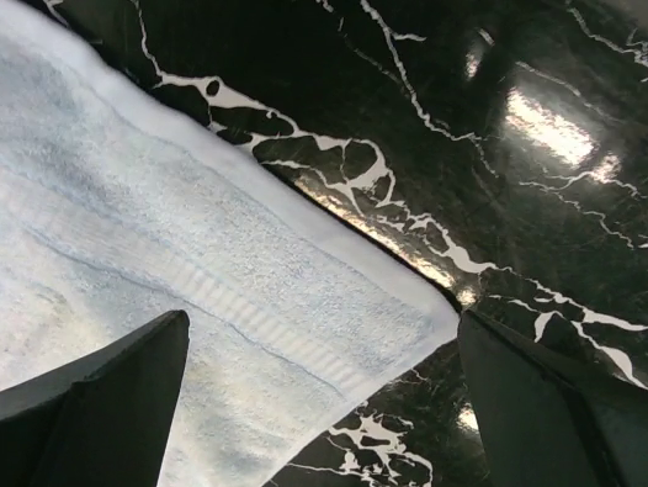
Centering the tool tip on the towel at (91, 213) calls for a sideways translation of 4 inches to the left.
